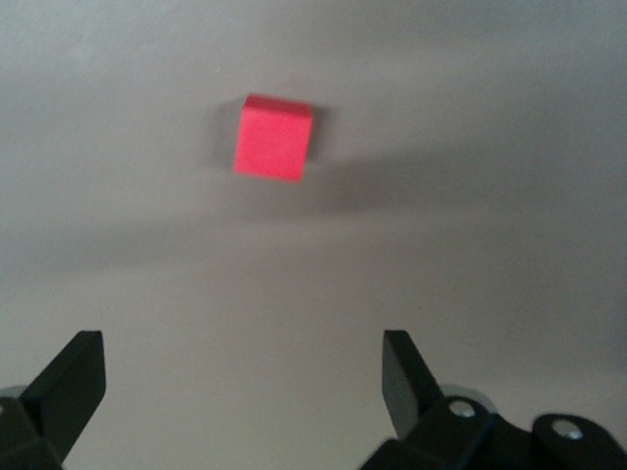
How far ahead of your fingertips is the red cube @ (274, 134), counting only the way the gripper faces? Reply in plain English. Answer: 0.084 meters ahead.
You're trying to reach the red cube @ (274, 134). Move left or right? Reply in plain English. Answer: That's right.
Looking at this wrist-camera photo, should the end effector go up or down to be pointed right at the red cube @ (274, 134)? Reply in plain English. Answer: Up, in the image.
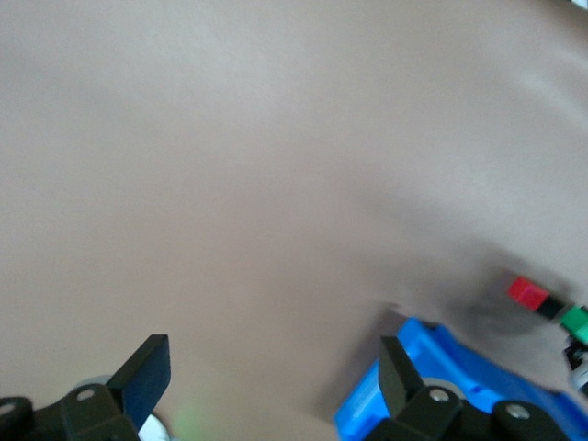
How far ahead of your fingertips is the blue bin @ (437, 356), counting only the way the gripper faces? Reply in plain English. Answer: 0.332 meters ahead.
You're trying to reach the blue bin @ (437, 356). Move left or right? Reply in plain English. Answer: That's right.
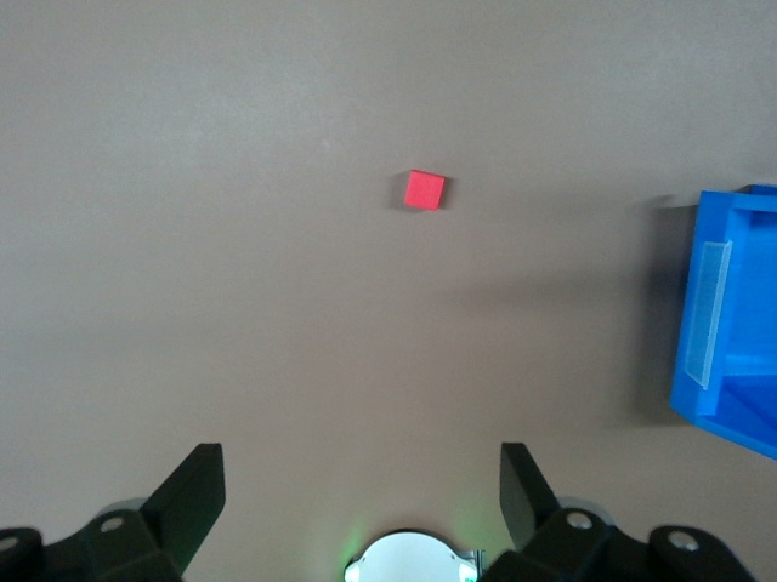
How far ahead of your fingertips is the red cube @ (425, 187), counting only the way the gripper faces? Reply in plain English. Answer: 0.336 meters ahead.
You're trying to reach the red cube @ (425, 187). Move left or right? Reply in plain English. Answer: That's right.
